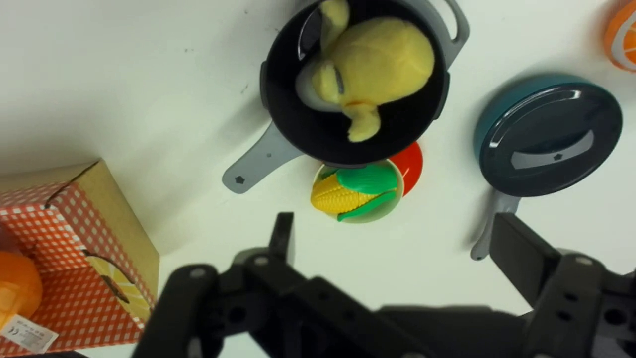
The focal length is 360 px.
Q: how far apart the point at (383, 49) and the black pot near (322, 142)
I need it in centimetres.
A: 8.7 centimetres
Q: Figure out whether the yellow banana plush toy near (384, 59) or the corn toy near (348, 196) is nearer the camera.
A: the yellow banana plush toy
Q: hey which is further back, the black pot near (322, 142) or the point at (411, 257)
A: the point at (411, 257)
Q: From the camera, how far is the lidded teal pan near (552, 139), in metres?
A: 0.304 metres
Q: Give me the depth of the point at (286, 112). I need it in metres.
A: 0.255 metres
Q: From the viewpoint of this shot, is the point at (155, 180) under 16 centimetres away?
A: no
